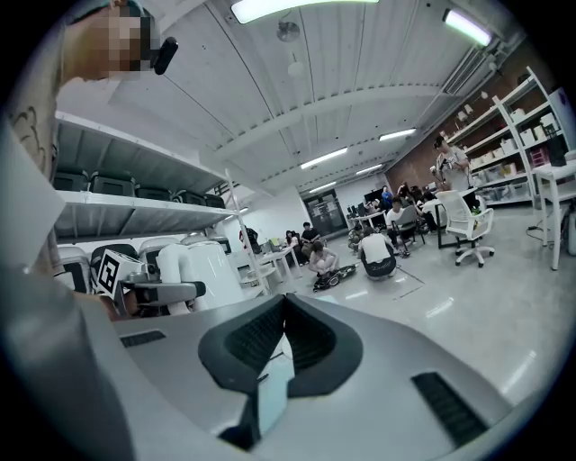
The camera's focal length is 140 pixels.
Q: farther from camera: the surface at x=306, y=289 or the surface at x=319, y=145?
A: the surface at x=319, y=145
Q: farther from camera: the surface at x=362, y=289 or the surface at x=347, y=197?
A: the surface at x=347, y=197
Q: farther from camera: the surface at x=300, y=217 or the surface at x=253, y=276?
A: the surface at x=300, y=217
